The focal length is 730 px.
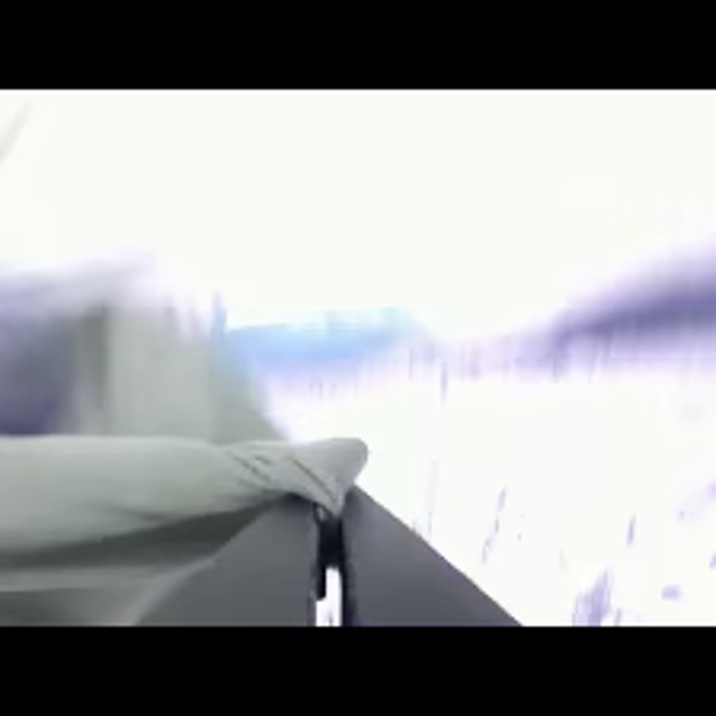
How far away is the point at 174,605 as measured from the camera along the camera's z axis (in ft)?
0.326

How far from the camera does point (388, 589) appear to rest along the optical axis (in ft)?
0.331

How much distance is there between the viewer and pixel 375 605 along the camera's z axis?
9.7 centimetres

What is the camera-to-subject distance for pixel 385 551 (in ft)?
0.383

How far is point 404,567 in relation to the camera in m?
0.109

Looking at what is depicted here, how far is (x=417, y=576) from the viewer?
0.105 m

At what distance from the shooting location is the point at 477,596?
97mm

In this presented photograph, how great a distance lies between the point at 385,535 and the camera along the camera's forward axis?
0.415 feet

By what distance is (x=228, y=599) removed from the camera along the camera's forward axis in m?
0.107
